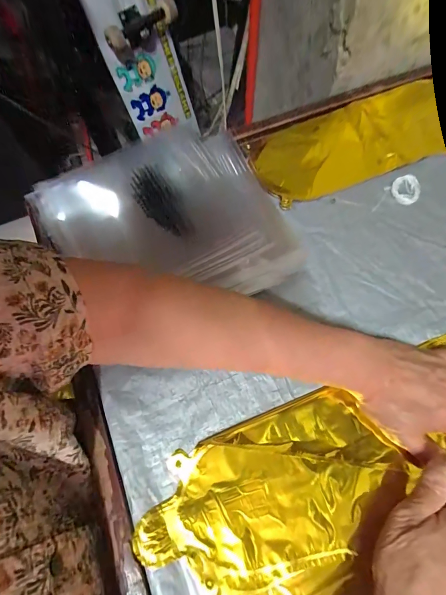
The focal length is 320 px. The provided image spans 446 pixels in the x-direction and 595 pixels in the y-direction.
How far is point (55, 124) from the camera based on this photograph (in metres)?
0.397

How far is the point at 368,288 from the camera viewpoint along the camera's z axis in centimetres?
37.2

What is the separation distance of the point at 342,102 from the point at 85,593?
2.042 feet

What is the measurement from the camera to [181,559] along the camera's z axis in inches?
10.42

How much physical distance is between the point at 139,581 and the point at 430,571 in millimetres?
217

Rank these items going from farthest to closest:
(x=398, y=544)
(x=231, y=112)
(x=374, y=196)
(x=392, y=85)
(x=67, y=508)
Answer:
(x=231, y=112)
(x=392, y=85)
(x=374, y=196)
(x=67, y=508)
(x=398, y=544)

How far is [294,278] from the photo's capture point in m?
0.367

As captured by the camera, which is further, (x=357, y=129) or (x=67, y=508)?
(x=357, y=129)

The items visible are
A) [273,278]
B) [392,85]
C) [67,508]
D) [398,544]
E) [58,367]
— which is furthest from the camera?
[392,85]

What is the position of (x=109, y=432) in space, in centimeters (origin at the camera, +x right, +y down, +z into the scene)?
(-10.7, 12.8, 30.1)

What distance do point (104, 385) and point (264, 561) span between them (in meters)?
0.209

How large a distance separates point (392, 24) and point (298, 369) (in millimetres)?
512

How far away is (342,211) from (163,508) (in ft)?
1.257

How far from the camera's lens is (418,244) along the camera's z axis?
0.394 meters

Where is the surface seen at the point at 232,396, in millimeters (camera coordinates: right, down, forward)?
(10, 100, 320)

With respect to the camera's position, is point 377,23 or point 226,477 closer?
point 226,477

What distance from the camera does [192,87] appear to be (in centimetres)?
160.8

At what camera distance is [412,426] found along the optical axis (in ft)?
0.933

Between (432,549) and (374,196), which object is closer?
(432,549)

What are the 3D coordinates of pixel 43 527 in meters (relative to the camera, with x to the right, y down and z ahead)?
(-0.123, 0.158, 0.219)

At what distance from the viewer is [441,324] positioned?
0.350 metres

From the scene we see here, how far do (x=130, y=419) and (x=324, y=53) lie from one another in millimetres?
578

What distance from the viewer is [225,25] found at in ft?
4.172
